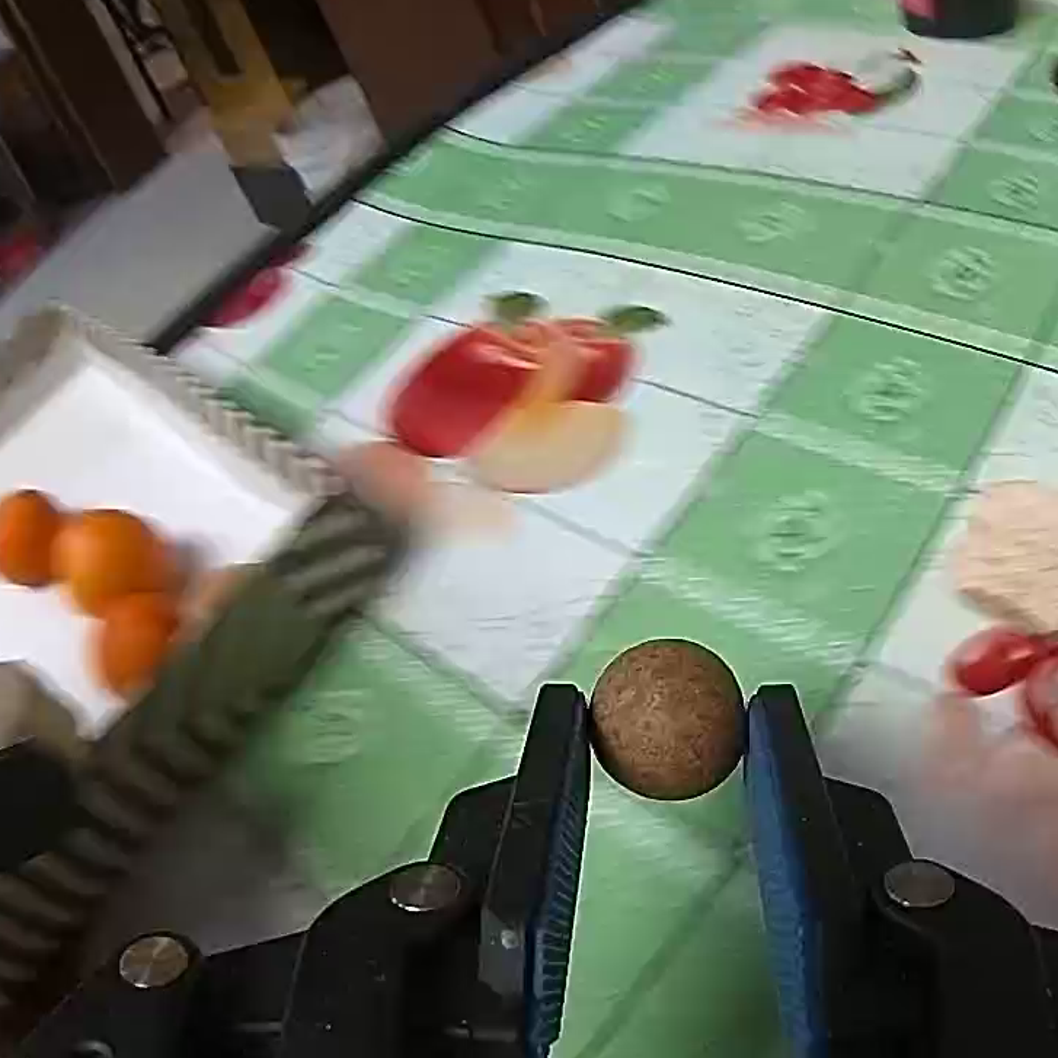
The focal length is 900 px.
**For grasp planning: is the width of the small brown round fruit near (670, 725) more than 2 in?**
no

**Taking the small brown round fruit near (670, 725) as the fixed target, in which direction, right or left, must the orange near (24, 521) travel within the frame?**
right

**Ignoring horizontal offset, is the orange near (24, 521) down or up from the small brown round fruit near (670, 725) in the frame?**
up

